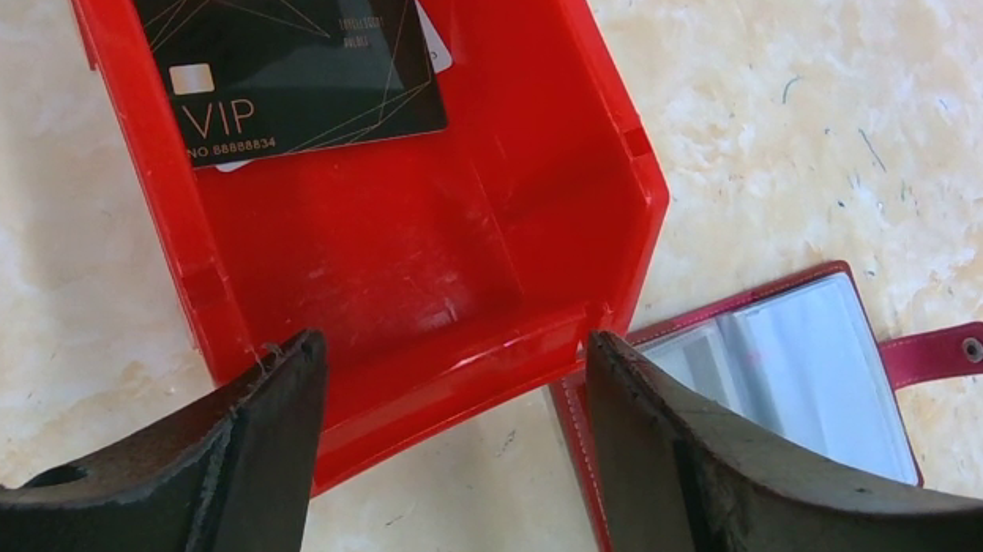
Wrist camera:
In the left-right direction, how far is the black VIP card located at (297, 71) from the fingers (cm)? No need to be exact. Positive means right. -5
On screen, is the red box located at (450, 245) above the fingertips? yes
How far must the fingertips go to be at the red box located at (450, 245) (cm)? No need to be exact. 9
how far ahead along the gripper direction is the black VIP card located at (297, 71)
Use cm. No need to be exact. 9
